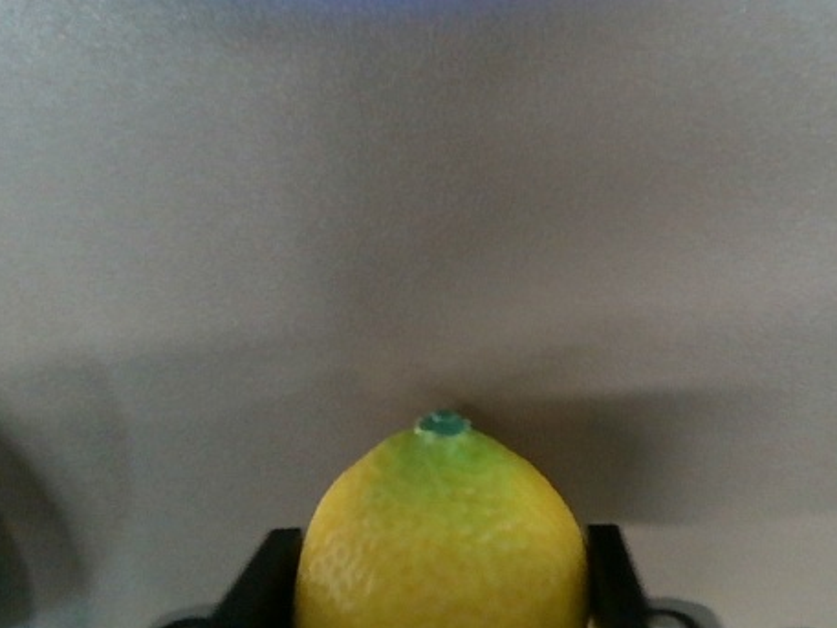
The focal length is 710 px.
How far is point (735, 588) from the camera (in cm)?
17.6
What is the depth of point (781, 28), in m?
0.113
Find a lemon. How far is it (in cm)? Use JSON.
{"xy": [440, 610], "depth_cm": 11.8}
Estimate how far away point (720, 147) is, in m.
0.123
